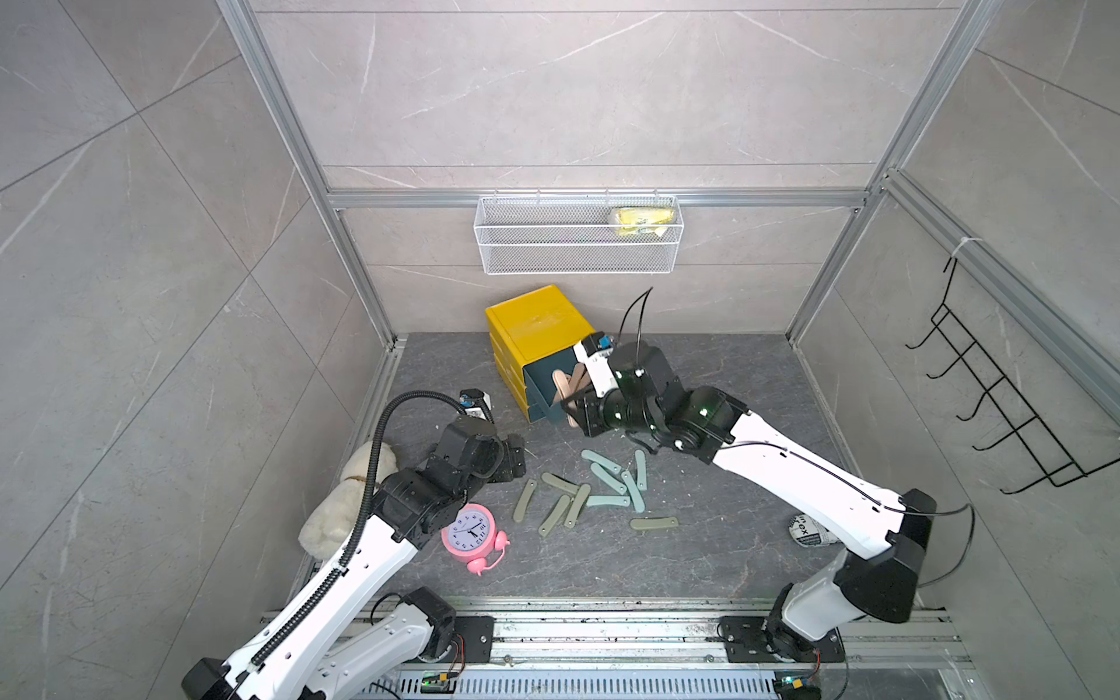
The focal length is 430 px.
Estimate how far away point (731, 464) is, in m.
0.488
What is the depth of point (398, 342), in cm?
125.2
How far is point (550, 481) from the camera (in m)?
0.948
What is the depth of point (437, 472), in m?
0.532
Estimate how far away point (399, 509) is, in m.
0.480
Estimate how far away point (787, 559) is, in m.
0.842
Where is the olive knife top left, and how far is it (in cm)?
(563, 483), 93.9 cm
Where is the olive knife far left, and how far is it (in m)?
(518, 513), 0.893 m
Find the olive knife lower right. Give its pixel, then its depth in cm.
(639, 523), 88.2 cm
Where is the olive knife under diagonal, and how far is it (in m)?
(546, 527), 0.878 m
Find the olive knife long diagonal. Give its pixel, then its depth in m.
(584, 492), 0.919 m
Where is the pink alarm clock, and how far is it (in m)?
(473, 538), 0.844 m
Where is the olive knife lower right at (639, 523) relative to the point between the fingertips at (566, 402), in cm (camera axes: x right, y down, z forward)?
15.0, 26.3, 16.9
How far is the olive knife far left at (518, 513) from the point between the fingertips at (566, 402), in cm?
32.2
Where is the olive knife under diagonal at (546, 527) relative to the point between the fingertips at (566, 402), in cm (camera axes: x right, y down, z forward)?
-4.2, 27.0, 16.4
